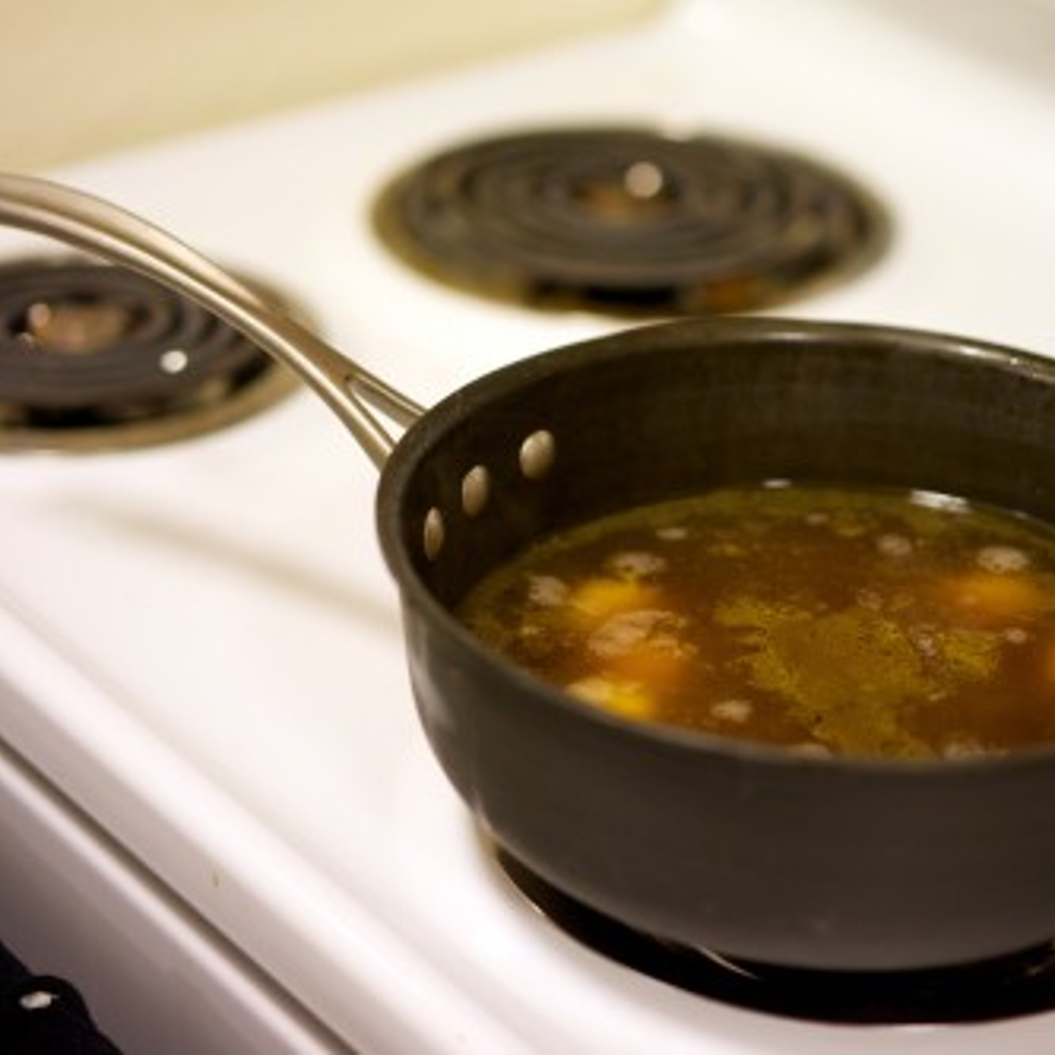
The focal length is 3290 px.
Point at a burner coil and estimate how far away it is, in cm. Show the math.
Pixel: (628, 220)
Edges: (375, 213), (882, 226)
Span in pixels = sqrt((882 - 375)^2 + (226 - 213)^2) = 507 px
Real span: about 20.1 cm
Depth = focal length * real span / span in pixels = 3290 * 20.1 / 507 = 130.4 cm
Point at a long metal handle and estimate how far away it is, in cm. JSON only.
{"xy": [175, 274], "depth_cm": 98.9}
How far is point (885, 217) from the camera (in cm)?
133.3
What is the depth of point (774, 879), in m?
0.82
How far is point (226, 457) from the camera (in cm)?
112.4
